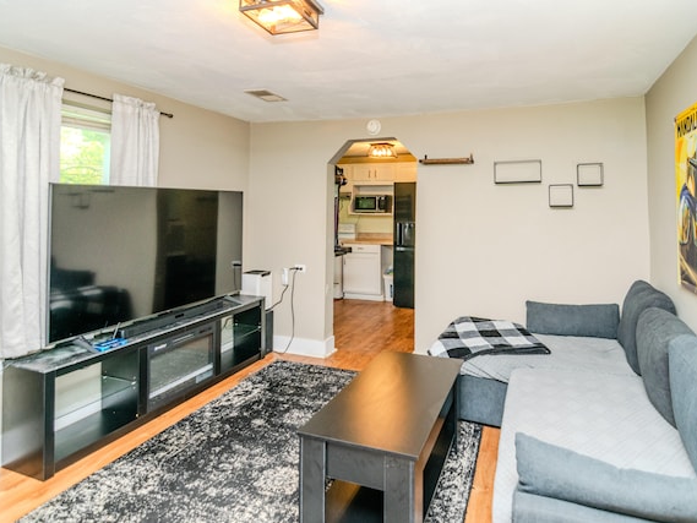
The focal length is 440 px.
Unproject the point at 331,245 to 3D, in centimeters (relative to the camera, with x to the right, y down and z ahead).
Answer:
(-18, -17, 472)

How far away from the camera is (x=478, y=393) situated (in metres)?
2.95

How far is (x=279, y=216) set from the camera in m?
4.75

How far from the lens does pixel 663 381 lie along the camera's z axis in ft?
6.70

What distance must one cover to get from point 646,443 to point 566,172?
2.50 metres

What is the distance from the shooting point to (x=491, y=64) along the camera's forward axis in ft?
9.13

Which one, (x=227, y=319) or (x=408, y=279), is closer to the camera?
(x=227, y=319)

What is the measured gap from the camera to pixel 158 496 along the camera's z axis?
2.20 meters

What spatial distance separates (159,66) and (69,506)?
8.59 feet

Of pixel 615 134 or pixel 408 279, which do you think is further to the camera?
pixel 408 279

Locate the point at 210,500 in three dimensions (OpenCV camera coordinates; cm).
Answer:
(-68, 118, 217)

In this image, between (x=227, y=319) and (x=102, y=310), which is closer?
(x=102, y=310)

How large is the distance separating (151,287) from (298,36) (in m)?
2.00

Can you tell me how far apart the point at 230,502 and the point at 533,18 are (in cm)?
282

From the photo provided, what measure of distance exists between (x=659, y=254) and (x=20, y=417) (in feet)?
14.1

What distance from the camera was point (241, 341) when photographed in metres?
4.23

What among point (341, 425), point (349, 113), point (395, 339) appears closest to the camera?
point (341, 425)

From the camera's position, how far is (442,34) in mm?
2351

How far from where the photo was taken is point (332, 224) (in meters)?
4.73

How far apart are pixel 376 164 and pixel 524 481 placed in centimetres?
678

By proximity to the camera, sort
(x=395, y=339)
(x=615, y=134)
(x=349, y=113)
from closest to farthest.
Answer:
(x=615, y=134) < (x=349, y=113) < (x=395, y=339)

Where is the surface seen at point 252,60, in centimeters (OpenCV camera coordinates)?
(-61, -129, 282)

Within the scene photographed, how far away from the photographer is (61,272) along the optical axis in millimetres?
2616
